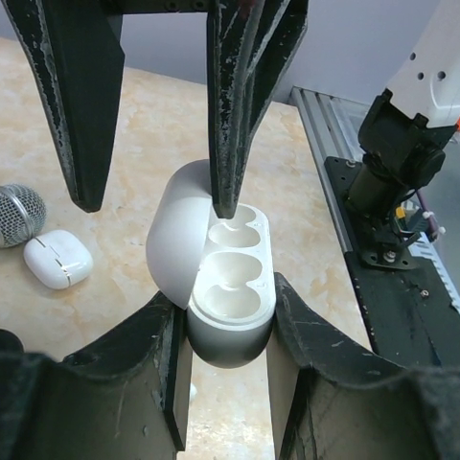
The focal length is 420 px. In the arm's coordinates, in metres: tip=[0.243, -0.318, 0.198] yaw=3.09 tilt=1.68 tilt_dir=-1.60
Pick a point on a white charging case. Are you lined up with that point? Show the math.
White charging case: pixel (195, 251)
Going straight down, the gripper lands at: (228, 283)
Gap right in the picture ≈ -0.017 m
Gap up in the picture ≈ -0.023 m (as if seen from straight overhead; perspective puts the point's pixel above the landing spot)
Picture right, in the arm's axes = (cos(yaw), sin(yaw)) = (cos(3.09), sin(3.09)) = (-0.999, 0.052)
Picture up, in the arm's axes = (-sin(yaw), cos(yaw)) = (-0.052, -0.999)
Move = gap right × picture right + gap up × picture up = -0.017 × (-0.999, 0.052) + (-0.023) × (-0.052, -0.999) = (0.018, 0.022) m
Goal = tip + move = (0.243, -0.318) + (0.018, 0.022) = (0.261, -0.296) m
Length of the move = √(0.018² + 0.022²) = 0.028 m
Lined up (within 0.02 m)? 0.028 ≥ 0.02, so no
